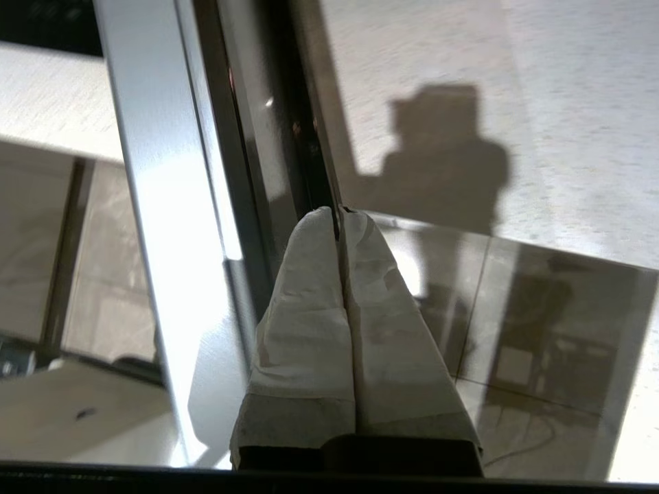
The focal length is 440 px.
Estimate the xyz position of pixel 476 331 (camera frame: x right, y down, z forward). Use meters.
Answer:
(0.126, 0.074, 0.395)

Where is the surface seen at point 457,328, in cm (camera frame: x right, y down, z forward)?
(11.1, 7.2, 39.8)

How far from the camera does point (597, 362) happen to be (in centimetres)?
37.7

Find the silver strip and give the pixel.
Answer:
(154, 205)

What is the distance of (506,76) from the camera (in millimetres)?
370

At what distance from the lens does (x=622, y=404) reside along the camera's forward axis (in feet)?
1.233

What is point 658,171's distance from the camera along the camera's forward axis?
0.353 m

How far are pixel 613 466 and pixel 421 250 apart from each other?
0.235 m

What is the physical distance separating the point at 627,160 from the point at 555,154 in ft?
0.166

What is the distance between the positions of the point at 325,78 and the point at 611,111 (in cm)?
22.8

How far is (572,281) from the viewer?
37.4cm

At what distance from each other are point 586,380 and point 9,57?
0.654 metres

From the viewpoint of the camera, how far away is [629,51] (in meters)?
0.353

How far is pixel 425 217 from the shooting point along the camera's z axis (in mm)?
392

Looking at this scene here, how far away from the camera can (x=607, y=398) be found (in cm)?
37.8
